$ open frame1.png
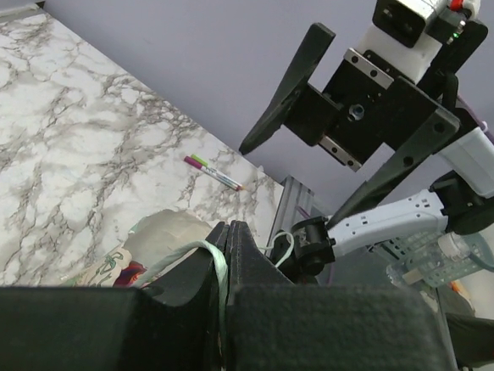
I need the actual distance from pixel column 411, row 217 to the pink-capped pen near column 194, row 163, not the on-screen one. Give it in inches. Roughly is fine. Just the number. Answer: 17
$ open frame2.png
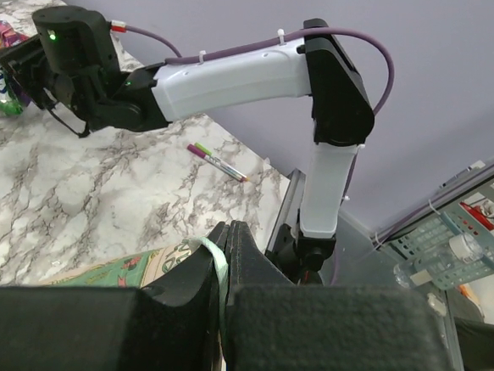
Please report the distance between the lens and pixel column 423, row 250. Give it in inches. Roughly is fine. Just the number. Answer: 35
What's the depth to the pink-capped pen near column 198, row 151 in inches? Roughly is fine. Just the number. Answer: 28
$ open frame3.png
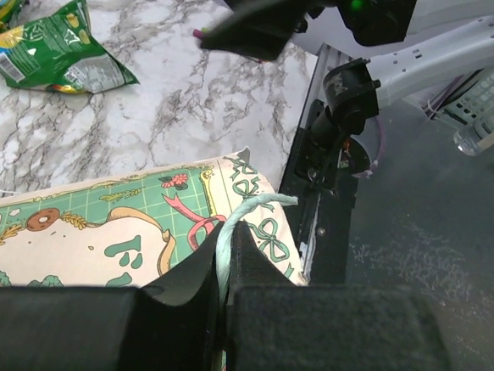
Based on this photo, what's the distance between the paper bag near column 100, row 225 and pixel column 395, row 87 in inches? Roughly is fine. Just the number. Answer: 17
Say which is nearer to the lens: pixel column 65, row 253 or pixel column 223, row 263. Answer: pixel column 223, row 263
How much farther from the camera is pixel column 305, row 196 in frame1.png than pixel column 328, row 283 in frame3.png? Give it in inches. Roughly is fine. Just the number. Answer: 18
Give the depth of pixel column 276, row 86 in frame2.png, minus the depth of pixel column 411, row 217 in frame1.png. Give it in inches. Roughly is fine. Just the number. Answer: -7
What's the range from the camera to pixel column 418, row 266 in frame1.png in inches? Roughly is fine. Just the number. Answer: 35
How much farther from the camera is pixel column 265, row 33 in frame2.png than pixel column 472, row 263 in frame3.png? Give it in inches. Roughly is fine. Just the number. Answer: 5
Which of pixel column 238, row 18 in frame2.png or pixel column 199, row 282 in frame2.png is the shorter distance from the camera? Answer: pixel column 199, row 282 in frame2.png
